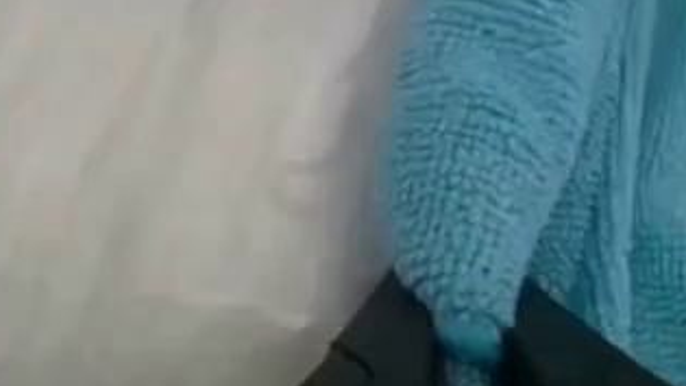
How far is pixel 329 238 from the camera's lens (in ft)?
0.363

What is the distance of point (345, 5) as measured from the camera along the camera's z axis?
120 millimetres

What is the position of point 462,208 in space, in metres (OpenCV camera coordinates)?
(0.016, 0.002, 0.096)

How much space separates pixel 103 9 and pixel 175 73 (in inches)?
0.59

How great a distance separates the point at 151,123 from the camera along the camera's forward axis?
109 millimetres

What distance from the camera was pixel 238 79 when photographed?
0.113 m

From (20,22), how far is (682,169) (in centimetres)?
11.6

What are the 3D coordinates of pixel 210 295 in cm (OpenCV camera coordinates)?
(-1.9, 1.5, 10.5)

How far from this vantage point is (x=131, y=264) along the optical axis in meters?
0.104

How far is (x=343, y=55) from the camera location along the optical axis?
0.387ft

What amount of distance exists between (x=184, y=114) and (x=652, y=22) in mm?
91

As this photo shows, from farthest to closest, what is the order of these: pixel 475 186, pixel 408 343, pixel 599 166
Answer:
pixel 599 166 → pixel 475 186 → pixel 408 343

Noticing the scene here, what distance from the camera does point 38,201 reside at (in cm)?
10.4

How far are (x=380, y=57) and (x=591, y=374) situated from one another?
68 mm

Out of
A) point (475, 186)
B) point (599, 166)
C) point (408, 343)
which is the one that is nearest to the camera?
point (408, 343)

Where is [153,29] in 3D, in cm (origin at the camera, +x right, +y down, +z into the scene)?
(-2.9, -2.6, 11.2)

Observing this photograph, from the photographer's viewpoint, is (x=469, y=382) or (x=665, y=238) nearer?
(x=469, y=382)

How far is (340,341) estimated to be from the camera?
7.8cm

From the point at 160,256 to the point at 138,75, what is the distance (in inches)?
1.10

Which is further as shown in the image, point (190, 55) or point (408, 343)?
point (190, 55)

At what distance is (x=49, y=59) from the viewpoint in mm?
109

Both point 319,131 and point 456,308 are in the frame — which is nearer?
point 456,308

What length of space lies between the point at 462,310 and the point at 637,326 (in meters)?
0.048
